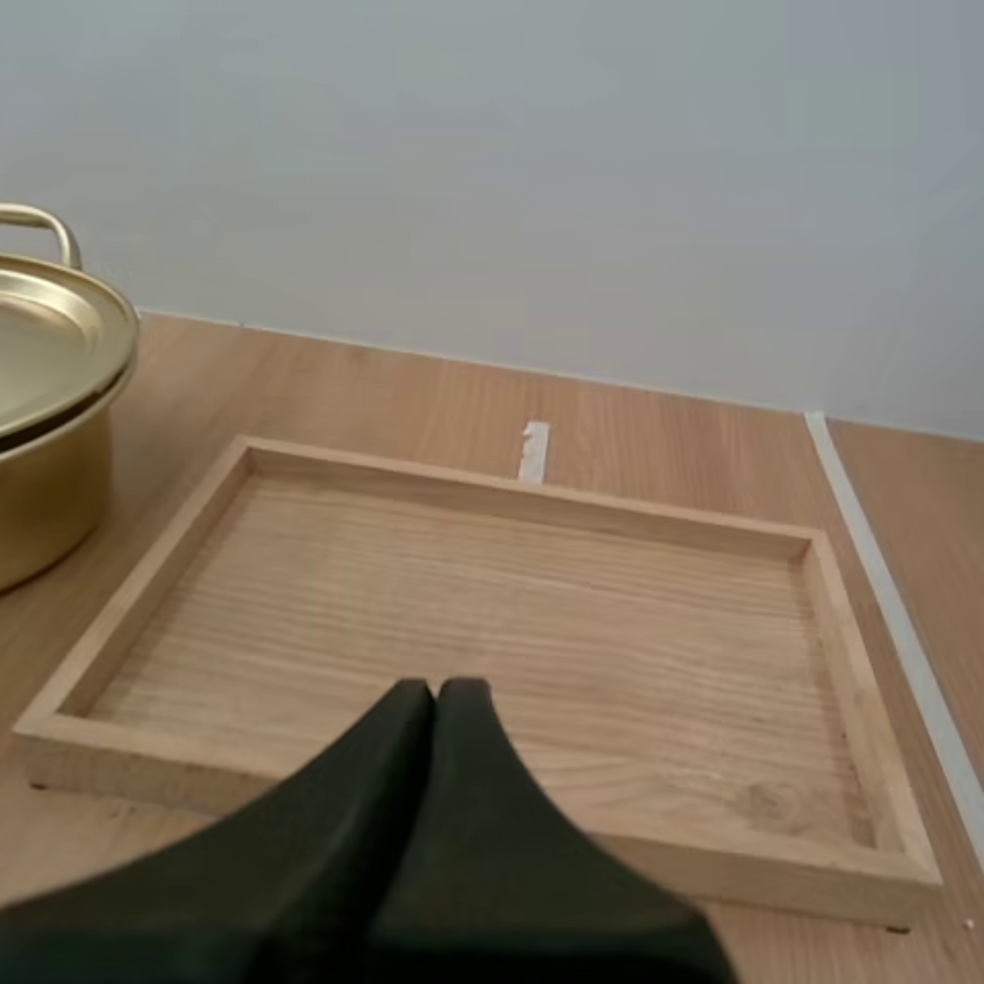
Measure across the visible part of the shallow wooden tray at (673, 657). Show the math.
True size ≈ 26.0 cm
Edges: (108, 605), (890, 735)
Apparent size = √((890 - 108)² + (735 - 605)²) = 793 px
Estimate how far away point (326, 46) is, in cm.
38.7
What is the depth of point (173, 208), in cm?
44.2
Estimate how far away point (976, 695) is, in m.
0.31
